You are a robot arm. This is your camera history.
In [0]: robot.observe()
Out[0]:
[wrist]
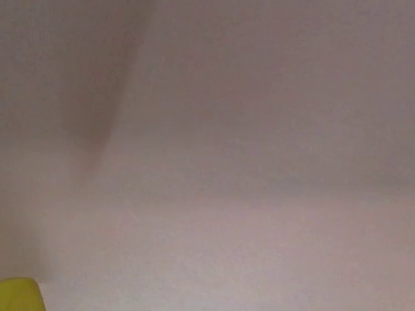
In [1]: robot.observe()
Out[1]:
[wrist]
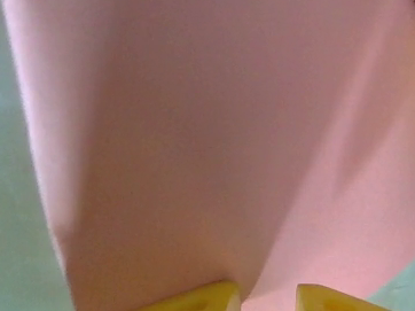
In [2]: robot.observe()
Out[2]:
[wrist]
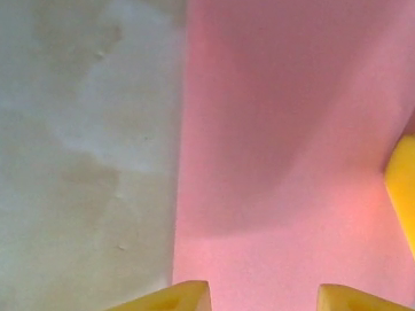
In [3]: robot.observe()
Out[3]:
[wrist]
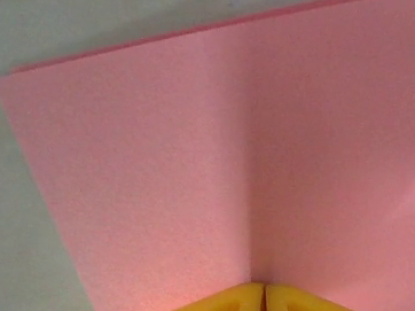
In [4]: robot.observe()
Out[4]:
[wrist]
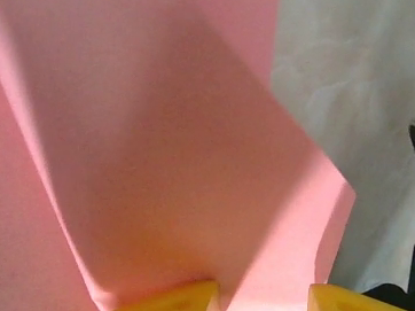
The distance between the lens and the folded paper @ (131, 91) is 3.1 inches.
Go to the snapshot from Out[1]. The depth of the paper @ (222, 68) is 2.8 inches.
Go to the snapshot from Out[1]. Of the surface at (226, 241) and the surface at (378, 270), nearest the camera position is the surface at (226, 241).
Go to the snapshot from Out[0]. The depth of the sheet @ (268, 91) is 3.3 inches.
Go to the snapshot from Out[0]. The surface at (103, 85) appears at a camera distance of 3.4 inches.
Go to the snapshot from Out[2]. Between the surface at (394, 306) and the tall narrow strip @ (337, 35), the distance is 2.2 inches.
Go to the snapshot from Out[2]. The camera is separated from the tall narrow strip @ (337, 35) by 3.7 inches.
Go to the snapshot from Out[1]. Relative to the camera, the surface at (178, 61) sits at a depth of 2.6 inches.
